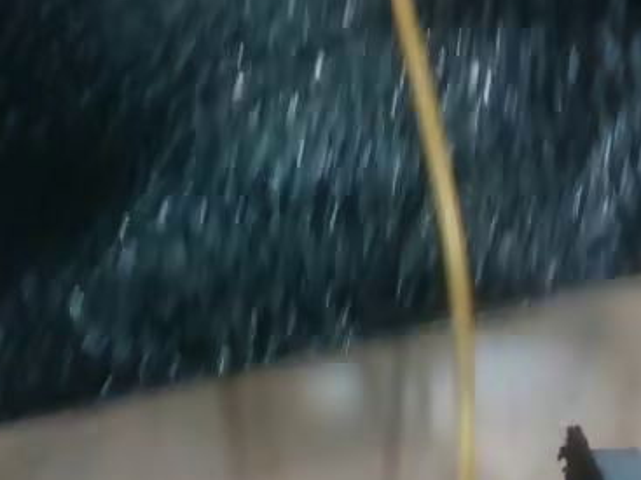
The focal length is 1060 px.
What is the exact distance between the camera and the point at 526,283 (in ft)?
1.09

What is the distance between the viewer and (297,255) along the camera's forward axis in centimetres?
33.6

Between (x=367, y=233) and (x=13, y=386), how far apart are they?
0.12 m

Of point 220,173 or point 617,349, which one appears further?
point 617,349

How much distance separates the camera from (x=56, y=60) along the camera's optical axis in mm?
340

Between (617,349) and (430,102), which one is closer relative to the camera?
(430,102)

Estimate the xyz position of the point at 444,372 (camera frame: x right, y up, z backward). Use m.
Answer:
(0.043, -0.047, -0.380)

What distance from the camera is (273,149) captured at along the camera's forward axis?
1.103ft

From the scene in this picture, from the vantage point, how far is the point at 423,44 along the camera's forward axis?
337 mm

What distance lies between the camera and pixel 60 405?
34.4 cm

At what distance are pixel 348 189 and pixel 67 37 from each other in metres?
0.10

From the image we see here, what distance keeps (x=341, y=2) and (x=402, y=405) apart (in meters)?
0.14

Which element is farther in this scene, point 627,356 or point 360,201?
point 627,356

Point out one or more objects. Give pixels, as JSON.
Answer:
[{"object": "cable", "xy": [444, 196]}]

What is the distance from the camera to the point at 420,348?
38.0cm

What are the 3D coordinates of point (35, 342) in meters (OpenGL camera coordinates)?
(-0.091, -0.033, -0.338)

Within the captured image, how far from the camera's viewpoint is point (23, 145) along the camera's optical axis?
33.9 centimetres

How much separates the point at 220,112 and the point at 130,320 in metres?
0.07
